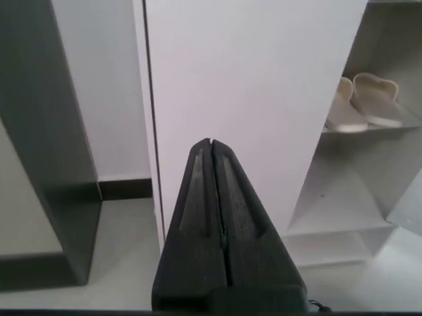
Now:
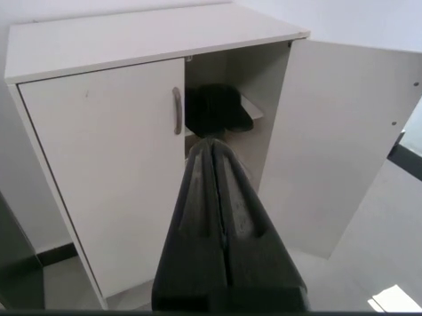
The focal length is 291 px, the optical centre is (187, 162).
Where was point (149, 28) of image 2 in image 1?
out of view
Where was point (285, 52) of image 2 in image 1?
out of view
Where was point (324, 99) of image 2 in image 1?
out of view
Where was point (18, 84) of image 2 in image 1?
out of view
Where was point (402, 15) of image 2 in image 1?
out of view
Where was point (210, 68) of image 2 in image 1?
out of view
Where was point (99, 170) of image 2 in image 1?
out of view
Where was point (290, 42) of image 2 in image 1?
out of view
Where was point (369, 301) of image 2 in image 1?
out of view
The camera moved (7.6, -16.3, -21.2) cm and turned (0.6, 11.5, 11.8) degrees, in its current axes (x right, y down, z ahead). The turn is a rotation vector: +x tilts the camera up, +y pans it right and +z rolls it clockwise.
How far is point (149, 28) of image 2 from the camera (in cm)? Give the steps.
In image 1: out of view, so can't triangulate
Depth by eye ≈ 47.2 cm
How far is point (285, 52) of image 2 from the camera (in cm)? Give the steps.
In image 1: out of view, so can't triangulate
Depth by eye ≈ 50.7 cm
